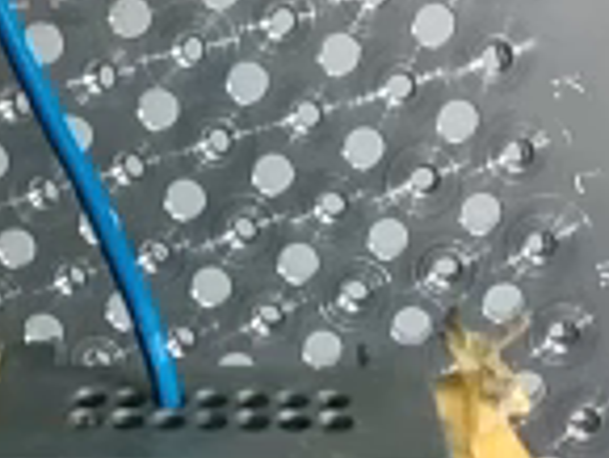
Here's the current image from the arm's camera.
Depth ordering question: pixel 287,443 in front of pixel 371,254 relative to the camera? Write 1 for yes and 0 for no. 1
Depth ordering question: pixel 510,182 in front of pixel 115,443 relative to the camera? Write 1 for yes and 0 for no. 0
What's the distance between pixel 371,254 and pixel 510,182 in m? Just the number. 0.035
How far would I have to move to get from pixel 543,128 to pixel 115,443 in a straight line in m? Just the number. 0.205
